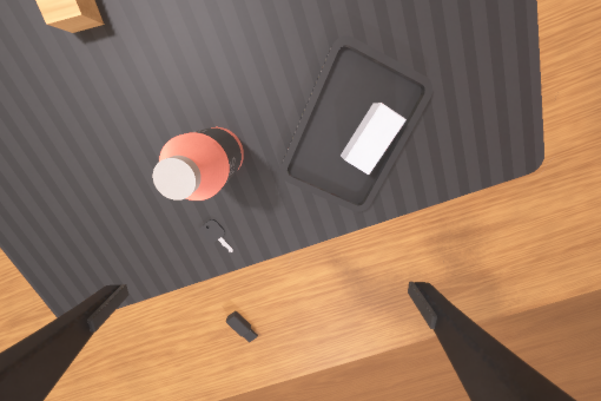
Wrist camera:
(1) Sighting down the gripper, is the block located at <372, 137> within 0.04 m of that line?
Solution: No.
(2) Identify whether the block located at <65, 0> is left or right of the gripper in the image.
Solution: That's left.
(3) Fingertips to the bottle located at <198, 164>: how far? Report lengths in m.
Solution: The bottle located at <198, 164> is 0.148 m away.
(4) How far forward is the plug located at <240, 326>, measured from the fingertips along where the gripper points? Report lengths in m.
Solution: 0.239 m ahead.
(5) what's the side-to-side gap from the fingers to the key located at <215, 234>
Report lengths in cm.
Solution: Estimate: 8.8 cm to the left.
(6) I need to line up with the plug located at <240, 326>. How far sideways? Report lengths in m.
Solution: 0.063 m to the left or so.
